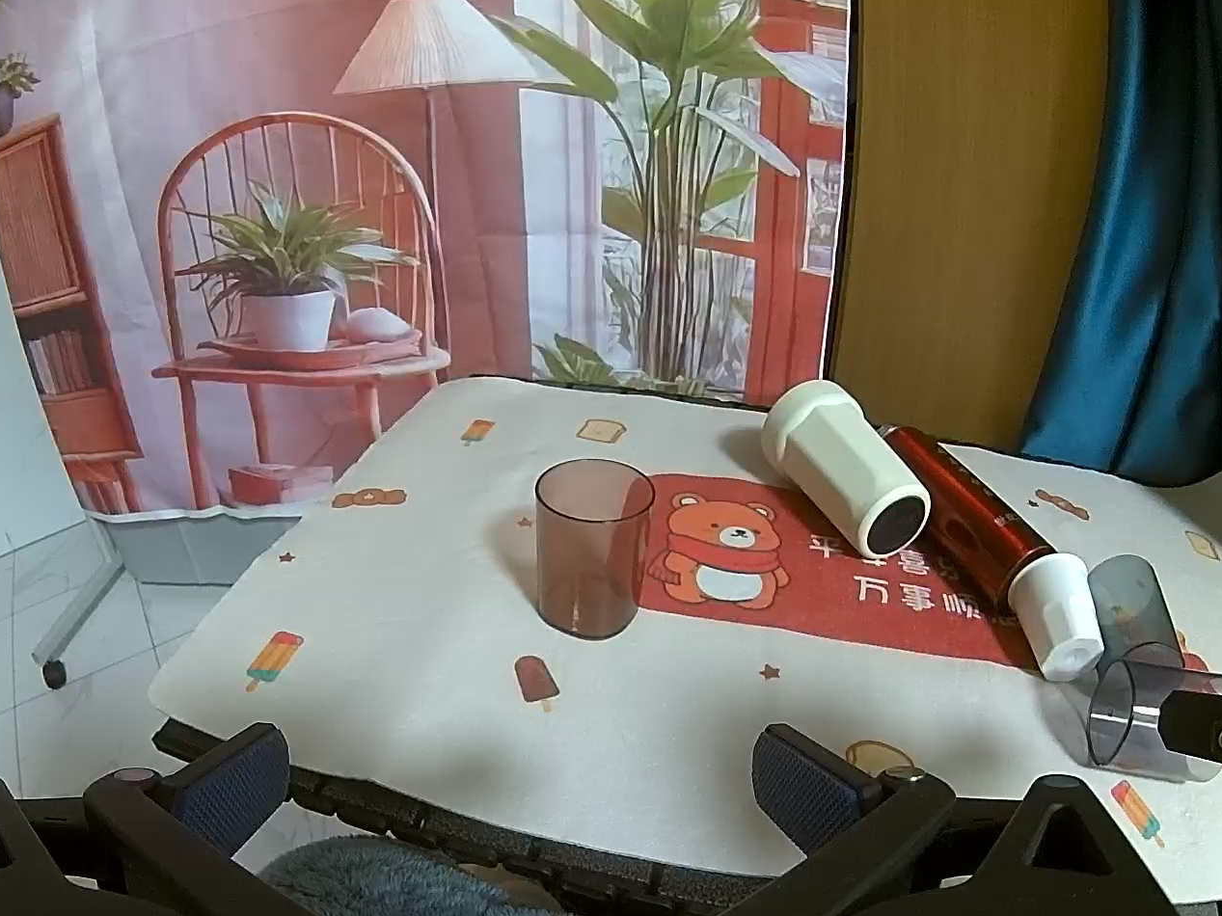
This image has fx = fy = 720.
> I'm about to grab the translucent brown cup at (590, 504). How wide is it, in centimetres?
6.2
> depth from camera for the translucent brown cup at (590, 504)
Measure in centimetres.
42.5
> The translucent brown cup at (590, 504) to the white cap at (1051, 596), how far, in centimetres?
31.4
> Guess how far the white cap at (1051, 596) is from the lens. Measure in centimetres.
37.8
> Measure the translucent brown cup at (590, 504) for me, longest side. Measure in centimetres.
10.9
